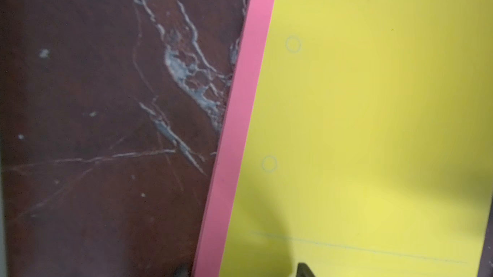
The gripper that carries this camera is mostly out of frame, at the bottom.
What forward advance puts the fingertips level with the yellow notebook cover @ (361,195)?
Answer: 2.7 cm
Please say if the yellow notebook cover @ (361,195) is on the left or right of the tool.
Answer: right
